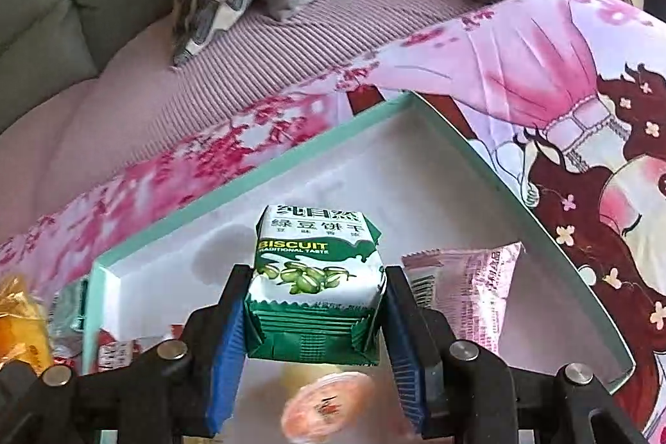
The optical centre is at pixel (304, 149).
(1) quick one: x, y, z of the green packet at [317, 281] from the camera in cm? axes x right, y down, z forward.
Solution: (0.1, 2.9, 10.0)
